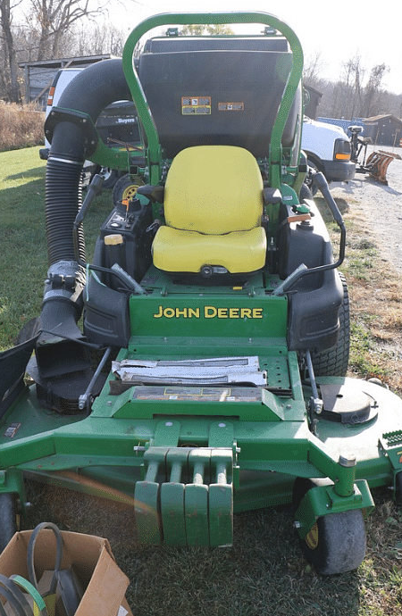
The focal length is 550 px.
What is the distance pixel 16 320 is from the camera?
4939mm

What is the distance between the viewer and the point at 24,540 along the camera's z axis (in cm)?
216

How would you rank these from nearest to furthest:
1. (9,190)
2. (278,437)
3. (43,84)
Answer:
(278,437), (9,190), (43,84)

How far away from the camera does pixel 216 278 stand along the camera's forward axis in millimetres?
3371

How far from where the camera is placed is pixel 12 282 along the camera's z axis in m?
5.86

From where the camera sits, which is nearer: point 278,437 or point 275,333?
point 278,437

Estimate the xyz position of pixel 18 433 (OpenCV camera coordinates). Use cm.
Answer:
(-96, 66, 294)

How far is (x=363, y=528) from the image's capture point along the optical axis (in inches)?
93.8

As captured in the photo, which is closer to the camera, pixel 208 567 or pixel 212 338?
pixel 208 567

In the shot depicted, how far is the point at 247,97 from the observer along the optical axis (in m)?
3.81

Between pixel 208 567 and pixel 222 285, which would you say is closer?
pixel 208 567

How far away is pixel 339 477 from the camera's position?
2.32m

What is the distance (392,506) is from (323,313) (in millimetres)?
1060

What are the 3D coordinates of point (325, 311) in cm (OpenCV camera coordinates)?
(71, 2, 312)

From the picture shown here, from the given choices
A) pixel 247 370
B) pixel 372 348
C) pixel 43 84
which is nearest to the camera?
pixel 247 370

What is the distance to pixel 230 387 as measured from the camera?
9.21 ft

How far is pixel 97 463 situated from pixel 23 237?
5.52 m

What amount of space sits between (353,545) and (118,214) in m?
2.47

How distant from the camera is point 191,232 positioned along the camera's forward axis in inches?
137

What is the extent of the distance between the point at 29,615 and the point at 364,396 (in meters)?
1.97

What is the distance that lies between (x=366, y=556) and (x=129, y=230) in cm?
228

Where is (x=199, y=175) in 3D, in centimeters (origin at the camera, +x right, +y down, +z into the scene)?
(-1, -84, 344)

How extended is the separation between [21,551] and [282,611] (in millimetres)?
1103
